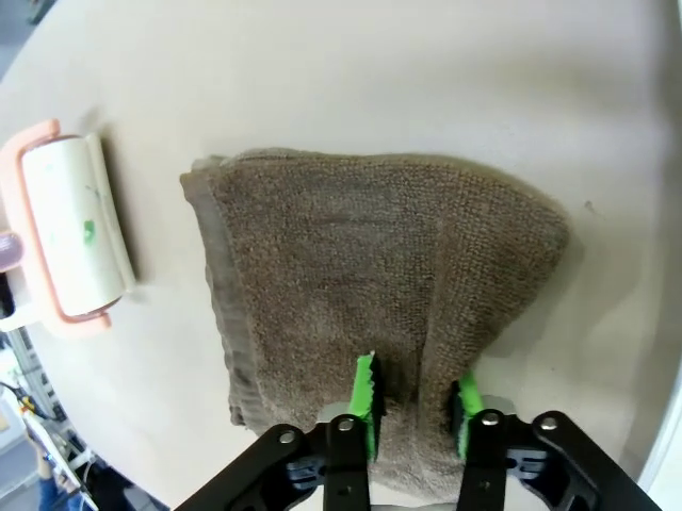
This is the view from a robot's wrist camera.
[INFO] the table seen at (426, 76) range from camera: 11.5 cm
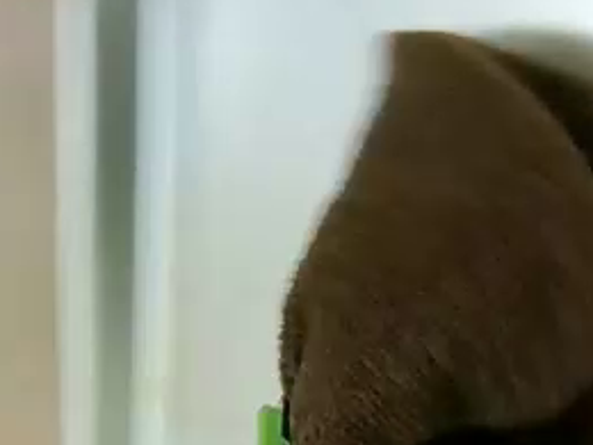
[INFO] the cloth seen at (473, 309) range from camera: 12.6 cm
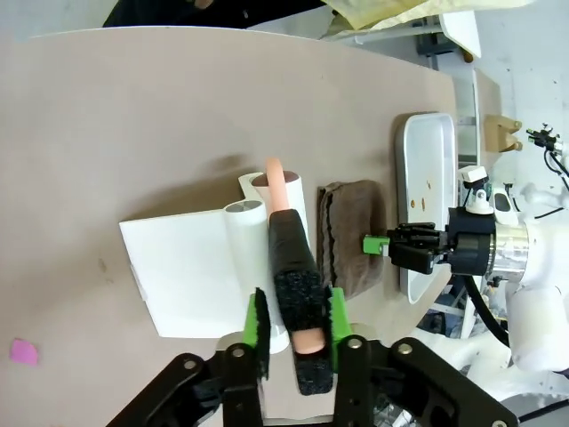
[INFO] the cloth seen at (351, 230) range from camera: 41.7 cm
